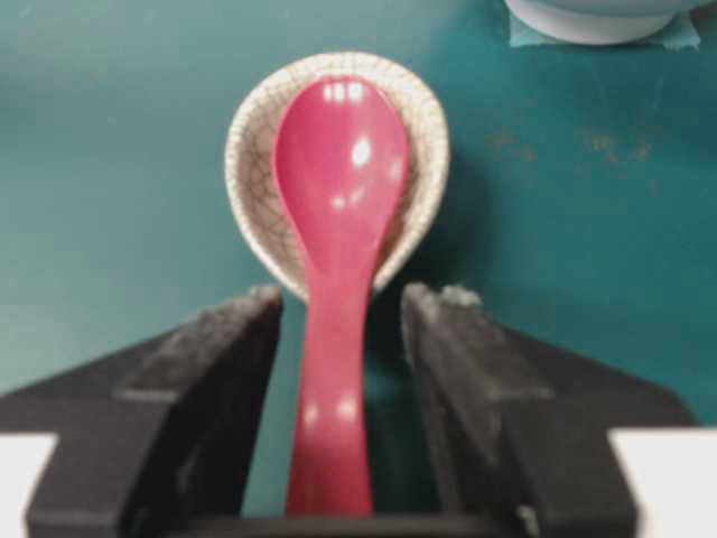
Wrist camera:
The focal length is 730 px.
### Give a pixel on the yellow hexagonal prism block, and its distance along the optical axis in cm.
No yellow hexagonal prism block in view, so I can't say.

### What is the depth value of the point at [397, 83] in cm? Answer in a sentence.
The depth is 21.0 cm.

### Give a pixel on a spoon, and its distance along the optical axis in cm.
[336, 223], 19.2 cm

